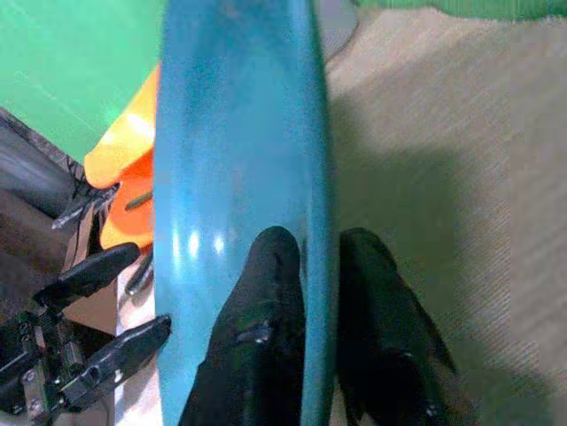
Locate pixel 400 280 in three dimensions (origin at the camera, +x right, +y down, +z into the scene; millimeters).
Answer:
(22, 14, 69)

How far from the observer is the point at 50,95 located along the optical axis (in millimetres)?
552

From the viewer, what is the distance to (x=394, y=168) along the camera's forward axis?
0.179 meters

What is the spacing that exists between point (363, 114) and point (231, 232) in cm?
11.2

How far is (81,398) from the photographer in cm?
20.8

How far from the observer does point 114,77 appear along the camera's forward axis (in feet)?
1.819

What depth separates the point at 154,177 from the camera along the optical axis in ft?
0.715

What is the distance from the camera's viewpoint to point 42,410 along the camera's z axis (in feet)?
0.656

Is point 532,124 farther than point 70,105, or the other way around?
point 70,105

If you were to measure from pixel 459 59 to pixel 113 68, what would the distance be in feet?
1.705

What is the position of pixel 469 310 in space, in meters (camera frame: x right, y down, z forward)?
(0.065, 0.035, 0.125)

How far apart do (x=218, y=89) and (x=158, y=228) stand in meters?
0.108

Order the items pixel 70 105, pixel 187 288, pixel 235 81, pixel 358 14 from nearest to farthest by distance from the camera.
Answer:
pixel 235 81 → pixel 187 288 → pixel 358 14 → pixel 70 105

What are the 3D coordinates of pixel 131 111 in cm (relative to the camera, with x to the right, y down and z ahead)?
(-17.3, -11.1, 40.8)

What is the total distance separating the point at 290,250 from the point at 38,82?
0.620m

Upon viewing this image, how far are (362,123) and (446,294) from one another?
116 millimetres

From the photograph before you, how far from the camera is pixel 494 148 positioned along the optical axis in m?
0.149

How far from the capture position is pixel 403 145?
0.602 ft

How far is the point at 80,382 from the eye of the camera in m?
0.206

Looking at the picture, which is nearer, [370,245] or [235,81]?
[370,245]

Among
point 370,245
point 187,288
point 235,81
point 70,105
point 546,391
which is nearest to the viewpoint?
point 370,245

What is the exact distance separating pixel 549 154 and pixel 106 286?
0.317 meters

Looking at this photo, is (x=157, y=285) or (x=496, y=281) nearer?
(x=496, y=281)
